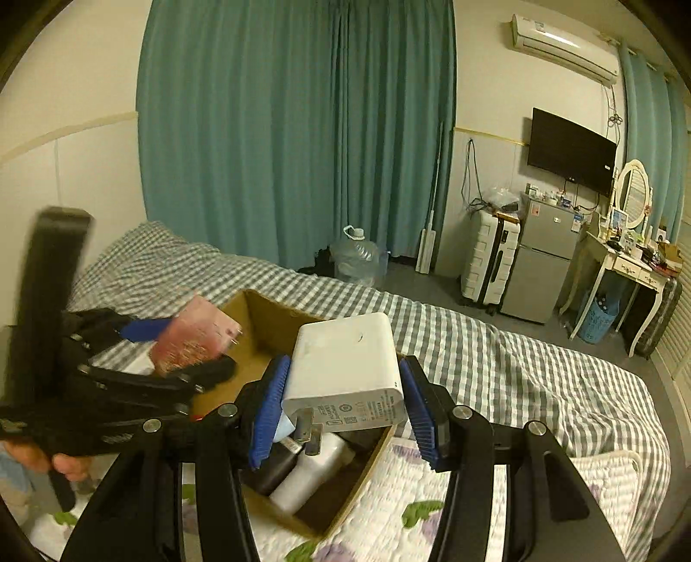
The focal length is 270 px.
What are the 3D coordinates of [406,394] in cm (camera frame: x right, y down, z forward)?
(2.5, 4.3, 10.2)

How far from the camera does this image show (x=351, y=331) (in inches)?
5.08

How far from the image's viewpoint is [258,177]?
131.9cm

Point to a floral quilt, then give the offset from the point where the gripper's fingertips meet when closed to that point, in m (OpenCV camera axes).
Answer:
(432, 496), offset (0.093, 0.187, 0.084)

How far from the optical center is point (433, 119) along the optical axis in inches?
63.72

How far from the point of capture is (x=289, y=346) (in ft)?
1.10

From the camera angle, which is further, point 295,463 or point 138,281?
point 138,281

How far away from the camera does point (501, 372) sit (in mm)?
338

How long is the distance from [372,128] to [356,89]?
37.3cm

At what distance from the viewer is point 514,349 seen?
0.38 m

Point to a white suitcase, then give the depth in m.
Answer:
[488, 263], 1.492 m

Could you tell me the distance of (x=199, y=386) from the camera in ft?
0.44

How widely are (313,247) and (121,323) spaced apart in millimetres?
1971

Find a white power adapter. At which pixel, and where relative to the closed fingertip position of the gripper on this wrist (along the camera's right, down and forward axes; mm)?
[345, 368], offset (-1, -4, -20)

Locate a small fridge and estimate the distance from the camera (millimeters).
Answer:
(544, 259), 1323 millimeters

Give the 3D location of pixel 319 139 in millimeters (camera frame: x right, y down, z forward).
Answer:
(-191, -1128, 1764)

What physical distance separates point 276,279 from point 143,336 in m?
0.38

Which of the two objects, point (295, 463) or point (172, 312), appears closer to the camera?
point (295, 463)

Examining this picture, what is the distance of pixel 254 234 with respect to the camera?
143.1cm

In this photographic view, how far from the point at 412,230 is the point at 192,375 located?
216.6cm

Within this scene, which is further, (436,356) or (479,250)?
(479,250)

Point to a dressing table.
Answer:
[626,259]

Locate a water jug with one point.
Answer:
(356, 259)
